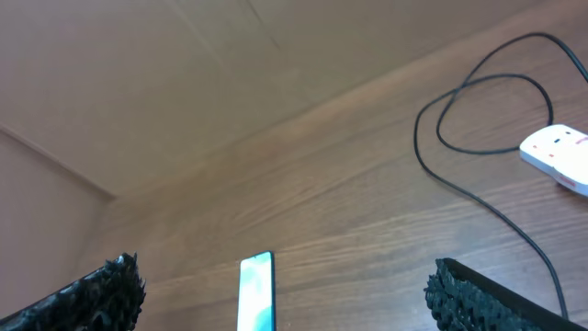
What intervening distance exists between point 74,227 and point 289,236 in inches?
33.19

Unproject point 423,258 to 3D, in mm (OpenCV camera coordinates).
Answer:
(190, 137, 427)

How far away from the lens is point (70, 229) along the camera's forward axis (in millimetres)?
984

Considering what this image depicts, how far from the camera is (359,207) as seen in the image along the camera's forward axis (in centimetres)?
53.3

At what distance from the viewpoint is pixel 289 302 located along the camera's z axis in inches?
19.59

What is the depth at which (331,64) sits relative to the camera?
697 millimetres

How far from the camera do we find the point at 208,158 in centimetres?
91.5

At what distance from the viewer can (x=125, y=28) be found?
0.65 m

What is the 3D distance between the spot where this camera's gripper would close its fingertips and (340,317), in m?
0.40

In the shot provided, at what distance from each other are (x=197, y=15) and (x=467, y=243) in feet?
2.12

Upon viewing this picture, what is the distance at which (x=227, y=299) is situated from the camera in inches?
22.35

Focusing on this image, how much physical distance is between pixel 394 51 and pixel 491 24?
0.20 metres

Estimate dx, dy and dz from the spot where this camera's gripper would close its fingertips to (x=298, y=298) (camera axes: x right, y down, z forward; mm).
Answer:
(11, 188, 398)

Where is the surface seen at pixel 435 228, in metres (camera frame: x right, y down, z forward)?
(0.216, 0.096, 0.442)

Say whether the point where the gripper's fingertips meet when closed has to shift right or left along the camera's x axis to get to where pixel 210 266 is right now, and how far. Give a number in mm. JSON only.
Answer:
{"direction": "left", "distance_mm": 173}

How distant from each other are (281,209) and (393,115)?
0.997 ft

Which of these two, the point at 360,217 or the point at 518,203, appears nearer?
the point at 518,203

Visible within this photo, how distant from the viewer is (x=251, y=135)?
0.85 m

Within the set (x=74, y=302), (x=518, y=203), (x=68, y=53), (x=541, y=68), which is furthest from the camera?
(x=68, y=53)

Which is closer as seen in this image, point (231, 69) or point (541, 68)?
point (541, 68)

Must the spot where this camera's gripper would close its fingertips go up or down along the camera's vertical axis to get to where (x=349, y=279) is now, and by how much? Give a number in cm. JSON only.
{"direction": "down", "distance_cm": 14.7}

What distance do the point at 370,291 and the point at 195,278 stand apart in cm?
39.0

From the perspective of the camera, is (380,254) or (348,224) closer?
(380,254)

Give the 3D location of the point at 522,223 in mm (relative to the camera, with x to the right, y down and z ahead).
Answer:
(304, 79, 388)

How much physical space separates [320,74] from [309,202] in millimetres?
316

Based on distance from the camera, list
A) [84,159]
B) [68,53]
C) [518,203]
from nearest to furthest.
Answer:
[518,203] → [68,53] → [84,159]

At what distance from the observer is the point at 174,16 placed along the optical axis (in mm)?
625
